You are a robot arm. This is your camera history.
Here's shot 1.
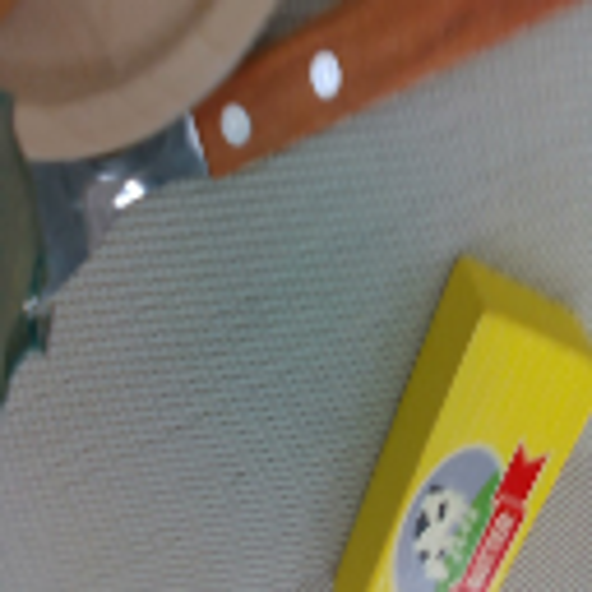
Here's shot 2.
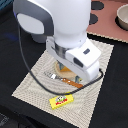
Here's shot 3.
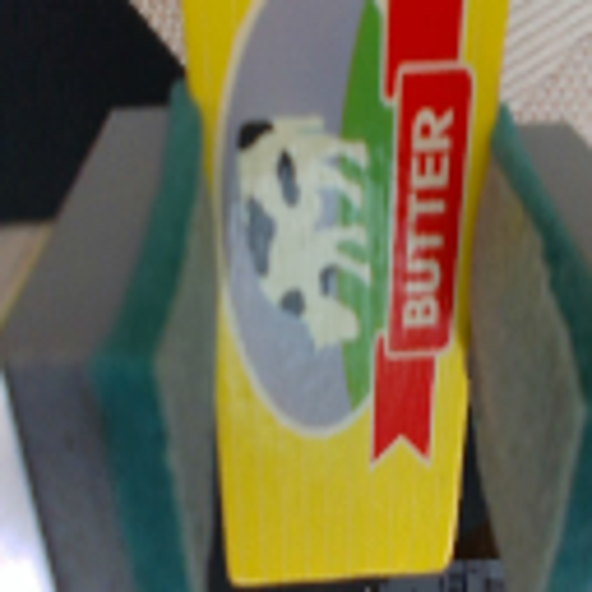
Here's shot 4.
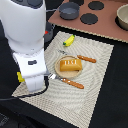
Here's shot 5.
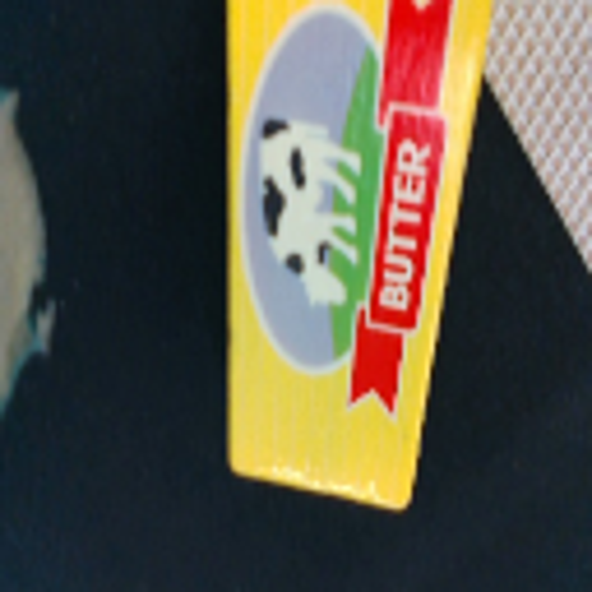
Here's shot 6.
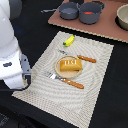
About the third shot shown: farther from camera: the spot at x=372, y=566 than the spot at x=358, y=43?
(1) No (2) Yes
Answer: (2) Yes
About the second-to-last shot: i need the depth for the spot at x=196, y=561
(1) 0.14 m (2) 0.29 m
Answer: (1) 0.14 m
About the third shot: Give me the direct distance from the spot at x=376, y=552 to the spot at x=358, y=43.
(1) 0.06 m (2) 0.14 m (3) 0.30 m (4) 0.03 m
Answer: (1) 0.06 m
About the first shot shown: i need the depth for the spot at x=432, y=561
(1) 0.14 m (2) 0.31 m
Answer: (1) 0.14 m
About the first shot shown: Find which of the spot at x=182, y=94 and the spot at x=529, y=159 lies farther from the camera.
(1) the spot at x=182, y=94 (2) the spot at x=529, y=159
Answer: (2) the spot at x=529, y=159
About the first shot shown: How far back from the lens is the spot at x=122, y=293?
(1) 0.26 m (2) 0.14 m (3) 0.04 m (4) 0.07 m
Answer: (2) 0.14 m
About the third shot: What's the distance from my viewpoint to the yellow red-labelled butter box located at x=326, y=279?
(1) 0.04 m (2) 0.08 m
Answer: (2) 0.08 m
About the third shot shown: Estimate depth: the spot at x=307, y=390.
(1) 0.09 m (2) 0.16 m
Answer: (1) 0.09 m
